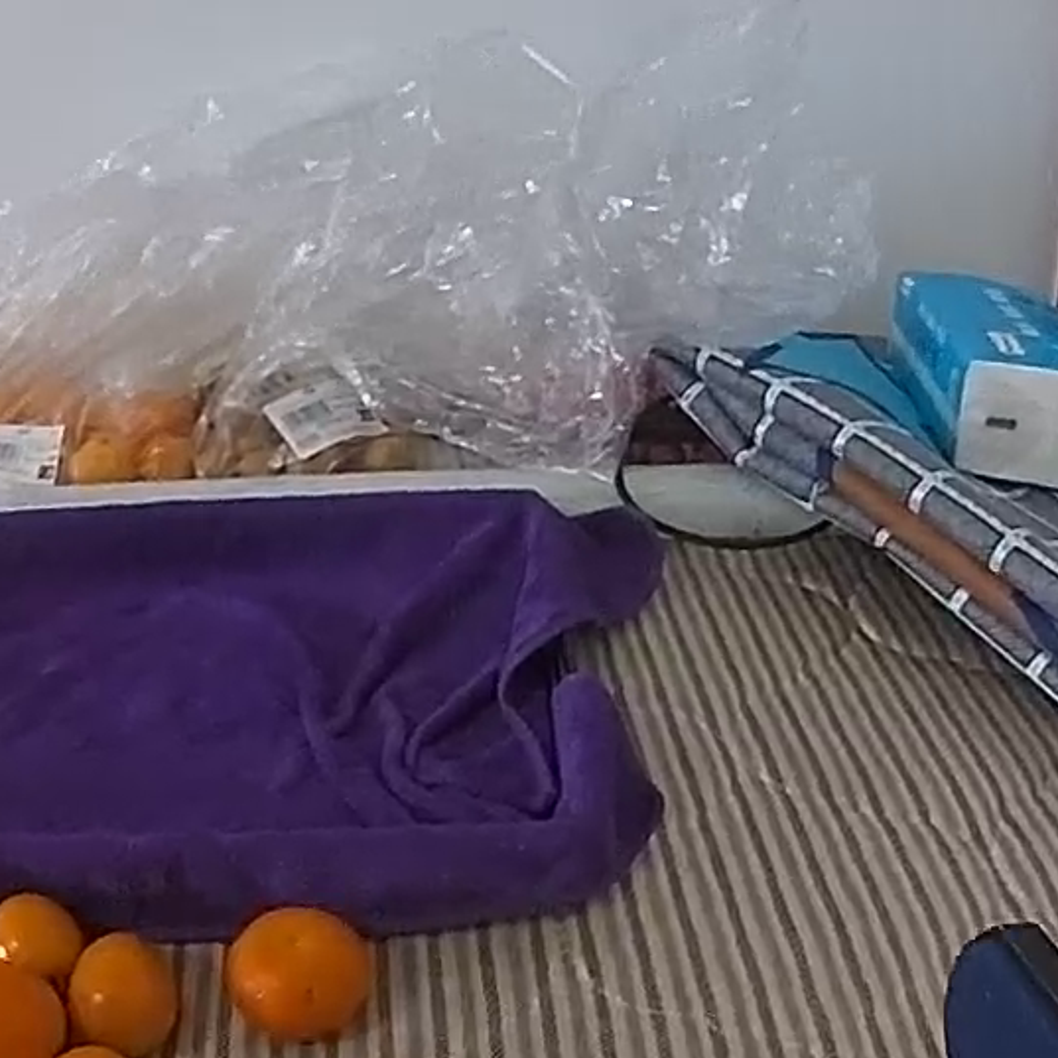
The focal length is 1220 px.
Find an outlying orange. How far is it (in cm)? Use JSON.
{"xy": [296, 974], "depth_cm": 32.5}
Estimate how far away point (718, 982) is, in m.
0.344
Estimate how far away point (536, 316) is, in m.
0.547
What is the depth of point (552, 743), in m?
0.408
